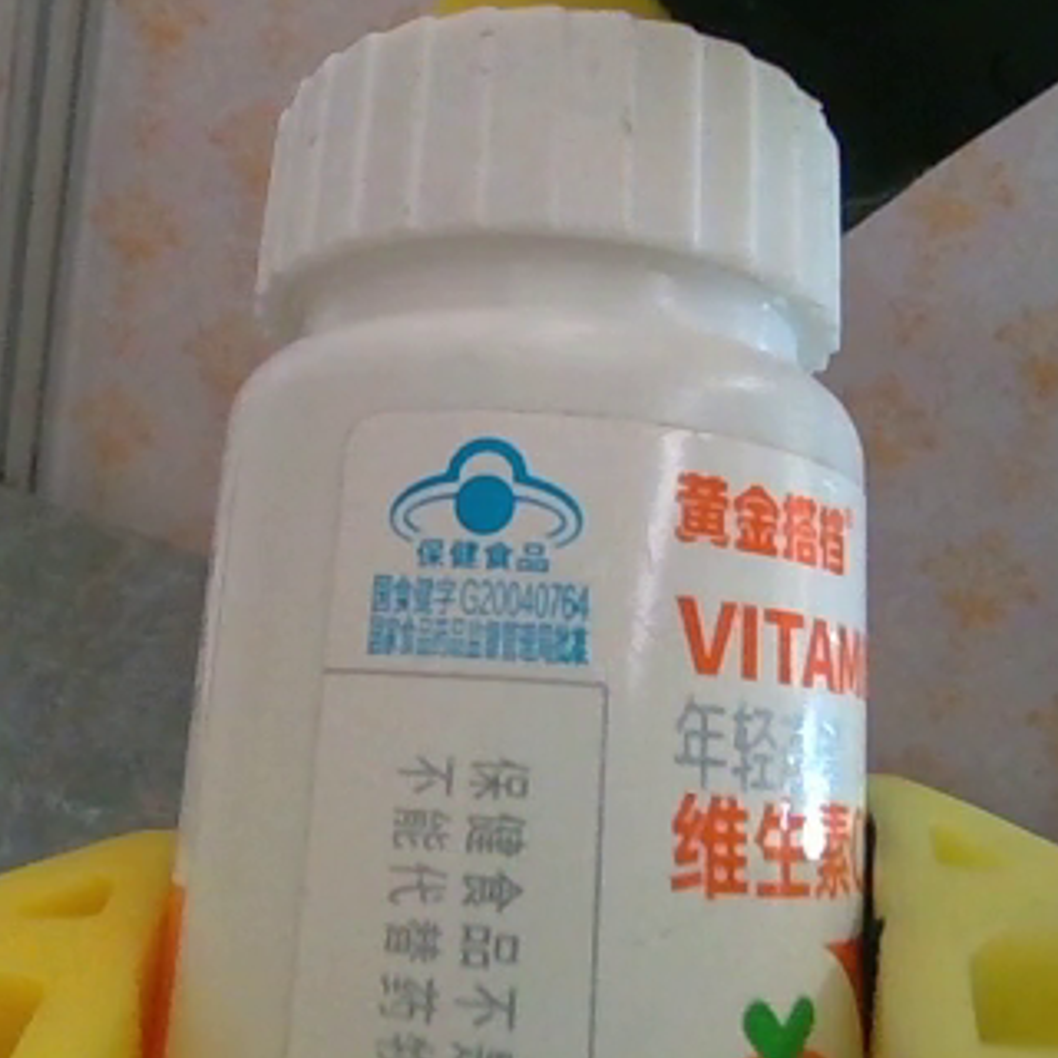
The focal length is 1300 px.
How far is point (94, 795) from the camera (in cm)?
50.3
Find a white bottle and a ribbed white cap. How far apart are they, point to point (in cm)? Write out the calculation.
White bottle: at (524, 894), depth ≈ 6.3 cm
Ribbed white cap: at (487, 123), depth ≈ 7.6 cm
Difference across the image ≈ 4.0 cm
Depth difference = 7.6 − 6.3 = 1.3 cm
Total distance = √(difference across the image² + depth difference²) = √(4.0² + 1.3²) = 4.2 cm
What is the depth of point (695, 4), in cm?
16.2
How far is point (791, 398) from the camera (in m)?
0.075
